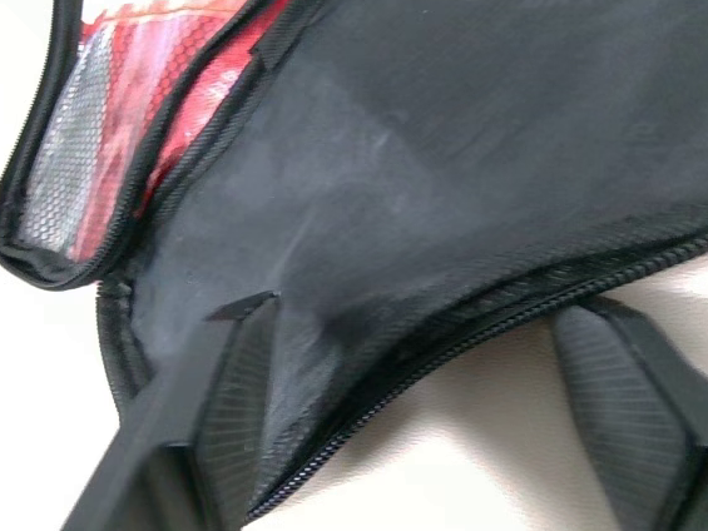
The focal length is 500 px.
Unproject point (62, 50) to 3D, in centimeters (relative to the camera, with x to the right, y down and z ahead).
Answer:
(-13.0, -9.5, 21.9)

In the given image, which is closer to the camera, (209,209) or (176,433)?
(176,433)

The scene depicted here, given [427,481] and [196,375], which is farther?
[427,481]

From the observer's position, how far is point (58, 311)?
0.187 m

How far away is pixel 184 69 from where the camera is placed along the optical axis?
17.6 centimetres

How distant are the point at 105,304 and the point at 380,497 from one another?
114 mm

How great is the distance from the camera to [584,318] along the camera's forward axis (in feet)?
0.273

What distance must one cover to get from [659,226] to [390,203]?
5.8 cm

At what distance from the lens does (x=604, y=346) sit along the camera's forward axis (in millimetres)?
78

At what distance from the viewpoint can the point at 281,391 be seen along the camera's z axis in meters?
0.113

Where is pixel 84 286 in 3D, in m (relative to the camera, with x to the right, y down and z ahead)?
(-0.093, 0.007, 0.171)

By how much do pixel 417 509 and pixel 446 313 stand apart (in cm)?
4.2

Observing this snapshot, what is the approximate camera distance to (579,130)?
10.3 cm

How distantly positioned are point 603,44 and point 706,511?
0.098 metres

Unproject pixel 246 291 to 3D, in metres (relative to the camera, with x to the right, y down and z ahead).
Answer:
(-0.029, 0.007, 0.136)

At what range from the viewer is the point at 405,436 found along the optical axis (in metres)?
0.109

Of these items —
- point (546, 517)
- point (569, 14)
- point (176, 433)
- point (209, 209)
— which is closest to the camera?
point (176, 433)

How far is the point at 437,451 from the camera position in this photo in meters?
0.105

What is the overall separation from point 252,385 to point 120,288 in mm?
110

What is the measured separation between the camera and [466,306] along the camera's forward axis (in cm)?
9.7

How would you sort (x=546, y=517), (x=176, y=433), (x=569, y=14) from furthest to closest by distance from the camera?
1. (x=569, y=14)
2. (x=546, y=517)
3. (x=176, y=433)

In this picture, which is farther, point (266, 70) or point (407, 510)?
point (266, 70)

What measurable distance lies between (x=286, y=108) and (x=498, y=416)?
110 mm
